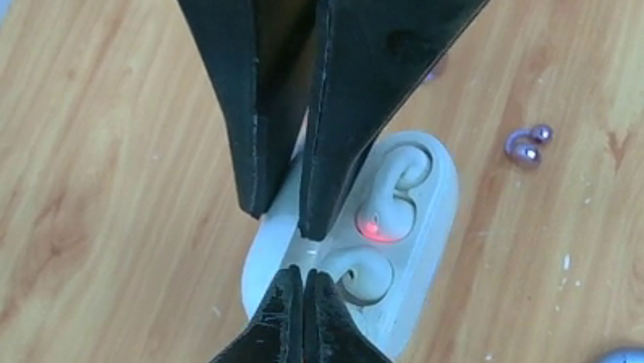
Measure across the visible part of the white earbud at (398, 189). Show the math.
Actual span ≈ 2.7 cm
Edge pixels: (375, 240), (419, 147)
Span in the image = √((419 - 375)² + (240 - 147)²) = 103 px
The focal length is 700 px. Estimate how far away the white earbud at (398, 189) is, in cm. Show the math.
Depth = focal length · actual span / span in the image = 700 · 2.7 / 103 = 18.3 cm
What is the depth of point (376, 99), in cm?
11.7
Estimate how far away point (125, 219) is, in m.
0.50
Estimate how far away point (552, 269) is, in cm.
40.2
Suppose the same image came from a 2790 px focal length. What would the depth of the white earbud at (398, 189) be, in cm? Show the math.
Depth = focal length · actual span / span in the image = 2790 · 2.7 / 103 = 73.1 cm
